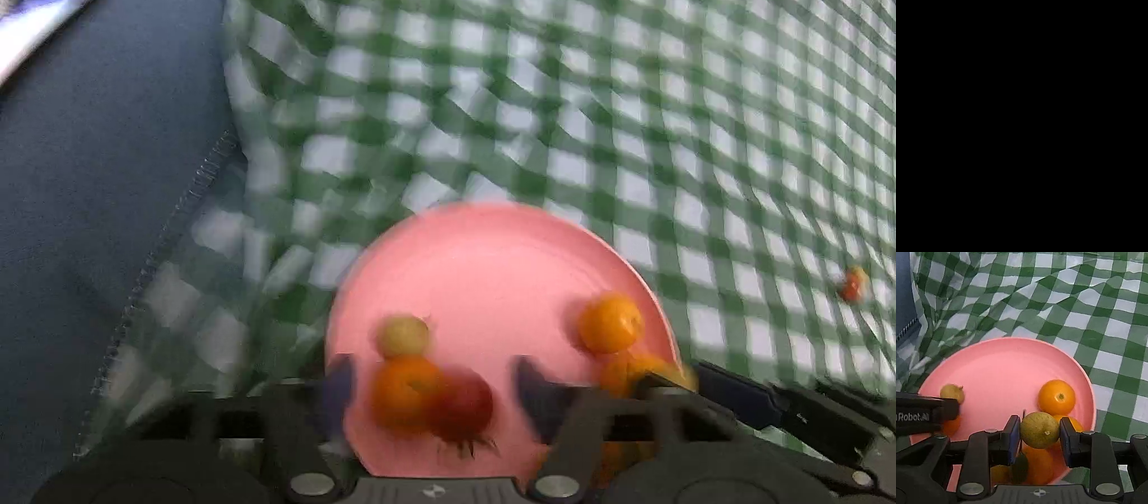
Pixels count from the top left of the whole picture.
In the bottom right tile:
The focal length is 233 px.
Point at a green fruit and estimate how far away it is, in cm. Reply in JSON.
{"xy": [1040, 429], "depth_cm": 13.1}
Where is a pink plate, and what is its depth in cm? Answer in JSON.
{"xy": [993, 368], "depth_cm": 28.4}
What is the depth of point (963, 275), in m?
0.43
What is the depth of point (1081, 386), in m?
0.24
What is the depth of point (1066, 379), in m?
0.26
